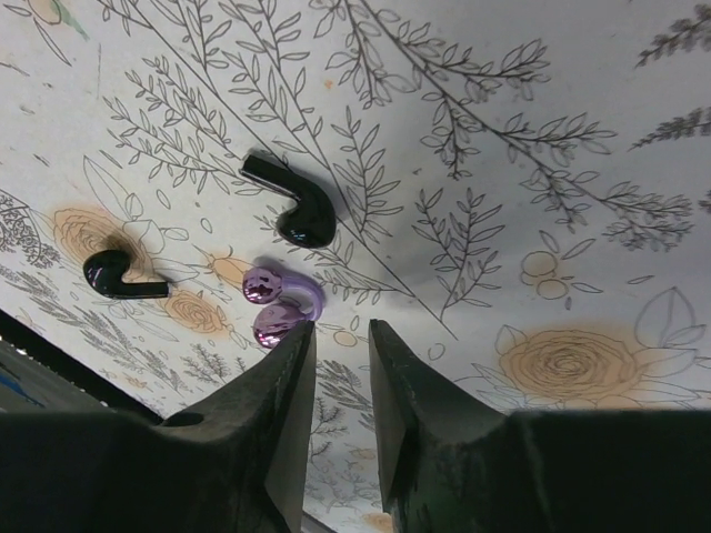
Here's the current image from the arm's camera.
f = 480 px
How far back from the lens is point (110, 225) (centimeters)?
16.8

Is the distance from the camera to point (29, 386) smaller than the distance from the camera to point (653, 203)?
No.

I want to know how far point (177, 56) is from the camera. (in centimeters)
11.5

Check whether the distance from the camera to point (589, 344) is below 30 centimetres.
Yes.

Estimate, in the real 3D scene, the distance from point (29, 386) to point (589, 344). (in centimeters)
33.2

What's the depth to point (54, 332) (centimeters)?
24.2

